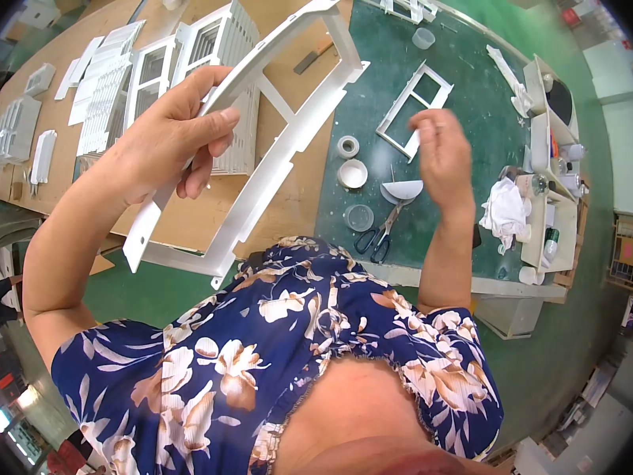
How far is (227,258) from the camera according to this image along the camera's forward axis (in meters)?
0.249

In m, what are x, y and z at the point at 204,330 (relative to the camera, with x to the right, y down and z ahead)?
(-0.107, 0.089, 0.203)

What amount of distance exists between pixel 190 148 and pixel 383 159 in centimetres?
54.9

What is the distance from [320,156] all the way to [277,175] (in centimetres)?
35.6

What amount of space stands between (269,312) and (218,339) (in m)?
0.058

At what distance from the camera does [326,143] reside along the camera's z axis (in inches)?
22.54

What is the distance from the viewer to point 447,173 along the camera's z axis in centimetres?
21.4

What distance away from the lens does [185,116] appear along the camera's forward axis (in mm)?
131

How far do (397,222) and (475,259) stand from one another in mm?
327

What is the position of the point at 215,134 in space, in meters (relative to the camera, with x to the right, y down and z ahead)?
(-0.070, -0.072, 0.147)

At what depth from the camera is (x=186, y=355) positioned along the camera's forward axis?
16.9 cm

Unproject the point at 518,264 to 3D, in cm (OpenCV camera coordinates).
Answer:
(78.7, 10.5, 69.8)

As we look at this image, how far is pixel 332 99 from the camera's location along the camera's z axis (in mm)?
251

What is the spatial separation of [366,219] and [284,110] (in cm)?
39.6

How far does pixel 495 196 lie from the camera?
620 mm

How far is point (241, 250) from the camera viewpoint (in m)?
0.588

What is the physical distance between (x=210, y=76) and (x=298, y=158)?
0.436 meters

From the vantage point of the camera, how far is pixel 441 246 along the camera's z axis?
28.5 centimetres
